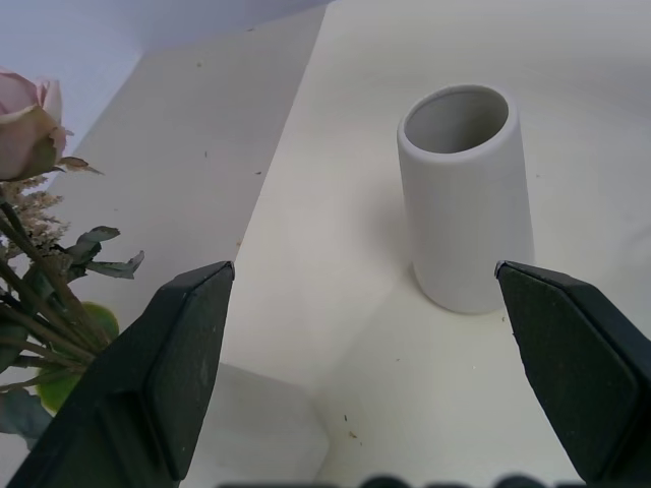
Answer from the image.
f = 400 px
Of the two, point (362, 85) and the wider white vase at (466, 193), the farther is point (362, 85).
The Euclidean distance from point (277, 327) to the wider white vase at (466, 193) measures 20.0 centimetres.
Point (167, 358) lies at roughly 6.4 centimetres from the camera.
The segment joining point (282, 123) and point (167, 358) has a length of 46.4 centimetres.
The distance from point (245, 206) to point (418, 338) is 23.7 centimetres.
